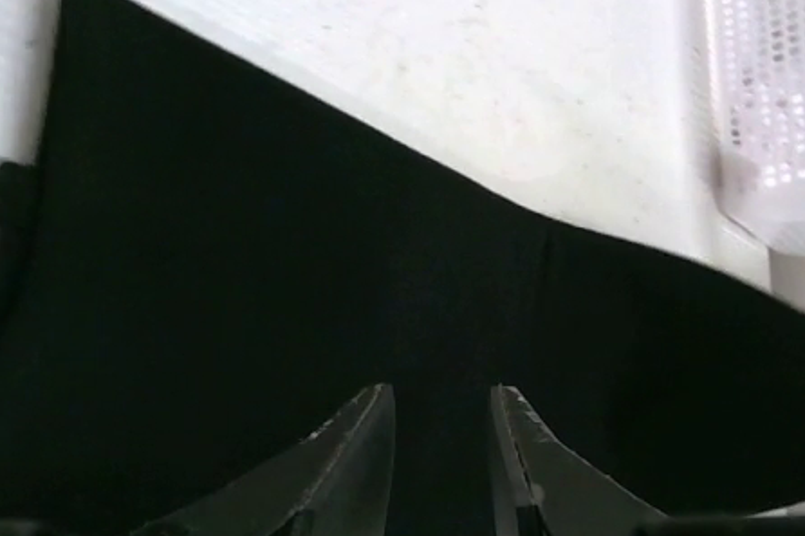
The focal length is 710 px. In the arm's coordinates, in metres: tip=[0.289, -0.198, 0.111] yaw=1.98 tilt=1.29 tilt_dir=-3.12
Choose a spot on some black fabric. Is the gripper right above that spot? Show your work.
Black fabric: pixel (239, 258)
Spot straight below the gripper: (186, 423)
Error right in the picture ≈ 0.012 m
Error up in the picture ≈ 0.053 m
Picture right, in the arm's axes = (cos(yaw), sin(yaw)) = (cos(1.98), sin(1.98)) = (-0.398, 0.917)
Picture up, in the arm's axes = (-sin(yaw), cos(yaw)) = (-0.917, -0.398)
Move = error right * picture right + error up * picture up = 0.012 * (-0.398, 0.917) + 0.053 * (-0.917, -0.398) = (-0.053, -0.010) m
Goal = tip + move = (0.289, -0.198) + (-0.053, -0.010) = (0.236, -0.208) m
Distance to move = sqrt((-0.053)^2 + (-0.010)^2) = 0.054 m
Lined up (within 0.02 m)? 0.054 >= 0.02, so no
